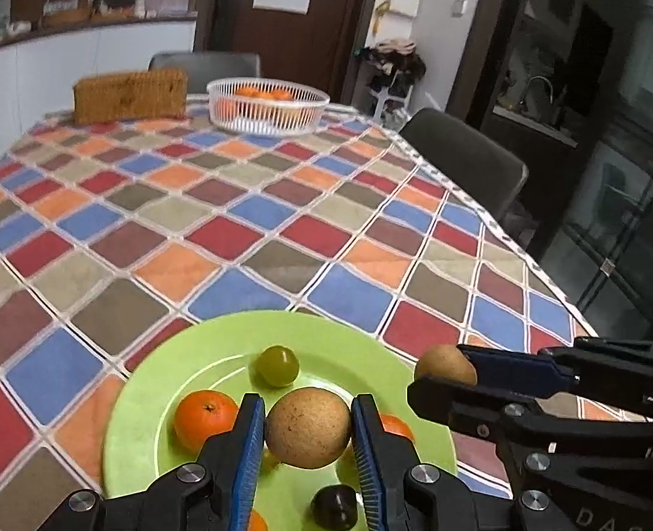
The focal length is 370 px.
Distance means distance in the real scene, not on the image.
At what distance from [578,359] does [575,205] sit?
142.0 centimetres

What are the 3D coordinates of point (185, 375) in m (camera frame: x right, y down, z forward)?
(-0.094, 0.072, 0.225)

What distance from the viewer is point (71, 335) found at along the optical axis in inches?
9.52

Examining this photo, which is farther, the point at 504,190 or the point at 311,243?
the point at 504,190

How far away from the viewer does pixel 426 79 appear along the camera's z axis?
1.873 meters

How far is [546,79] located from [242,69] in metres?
2.489

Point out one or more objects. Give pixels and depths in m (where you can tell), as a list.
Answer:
- round brown fruit [307, 427]: 0.101 m
- green plate [186, 383]
- wicker box [130, 96]: 0.646 m
- checkered tablecloth [204, 239]: 0.376 m
- green grape [277, 365]: 0.237 m

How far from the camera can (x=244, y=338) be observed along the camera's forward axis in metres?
0.261

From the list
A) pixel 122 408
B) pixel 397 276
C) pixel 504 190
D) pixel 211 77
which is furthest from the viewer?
pixel 211 77

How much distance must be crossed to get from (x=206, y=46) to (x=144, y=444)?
2.171 meters

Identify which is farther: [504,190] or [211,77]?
[211,77]

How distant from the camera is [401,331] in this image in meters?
0.326

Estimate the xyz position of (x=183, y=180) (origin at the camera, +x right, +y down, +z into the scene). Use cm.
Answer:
(-19.6, -12.3, 47.8)

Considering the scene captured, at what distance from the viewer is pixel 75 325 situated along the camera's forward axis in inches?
9.85

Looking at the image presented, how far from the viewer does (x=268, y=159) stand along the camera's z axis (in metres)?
0.588

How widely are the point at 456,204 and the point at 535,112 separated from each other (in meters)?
2.603

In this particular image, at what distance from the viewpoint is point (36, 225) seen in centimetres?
34.4

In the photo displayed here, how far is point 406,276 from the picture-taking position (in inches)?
15.66
